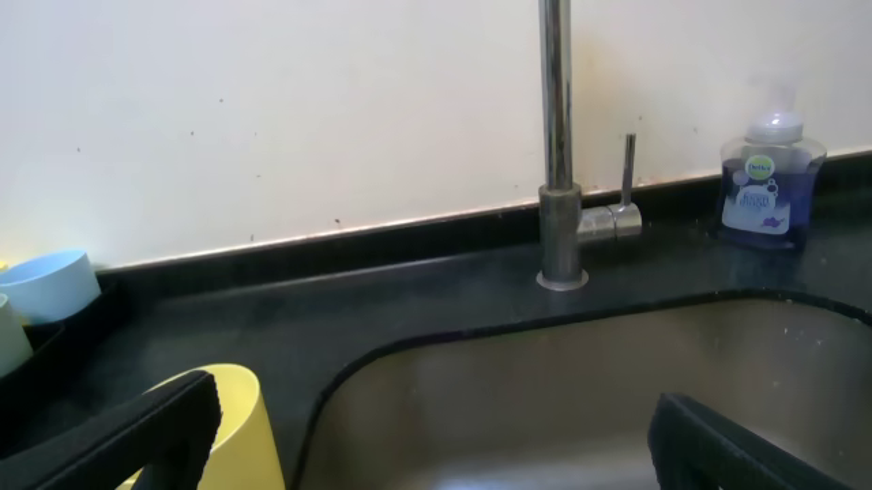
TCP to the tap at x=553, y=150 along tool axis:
30.9 cm.
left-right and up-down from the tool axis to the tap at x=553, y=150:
Right by 9.7 cm, down by 3.0 cm.
